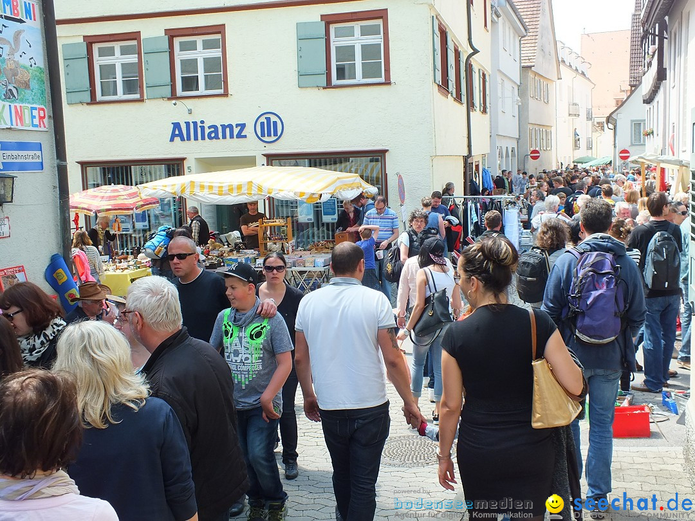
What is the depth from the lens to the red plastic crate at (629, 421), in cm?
608.2
